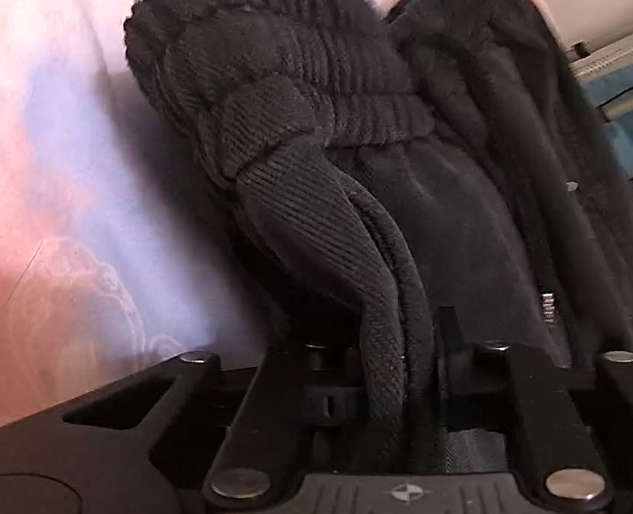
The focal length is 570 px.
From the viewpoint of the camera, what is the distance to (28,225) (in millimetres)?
127

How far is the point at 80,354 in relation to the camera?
0.129 m

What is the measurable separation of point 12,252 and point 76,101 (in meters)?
0.047

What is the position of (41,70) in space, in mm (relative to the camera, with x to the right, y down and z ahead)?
(-78, -48, 137)

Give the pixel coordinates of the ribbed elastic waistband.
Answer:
[264, 55]

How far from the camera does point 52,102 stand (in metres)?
0.139

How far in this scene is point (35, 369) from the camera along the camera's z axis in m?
0.120

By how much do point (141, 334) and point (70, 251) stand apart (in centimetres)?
2.8

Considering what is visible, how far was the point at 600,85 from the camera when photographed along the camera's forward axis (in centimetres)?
118.5

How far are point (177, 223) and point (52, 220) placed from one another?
1.50 inches

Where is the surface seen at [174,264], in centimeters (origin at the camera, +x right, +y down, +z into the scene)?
(-4.0, 0.3, 15.5)

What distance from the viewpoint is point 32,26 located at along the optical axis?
137 mm

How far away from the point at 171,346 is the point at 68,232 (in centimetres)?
4.0

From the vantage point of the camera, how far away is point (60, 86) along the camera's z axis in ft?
0.464

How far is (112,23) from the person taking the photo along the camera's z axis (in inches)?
6.25

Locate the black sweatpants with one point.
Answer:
[385,161]
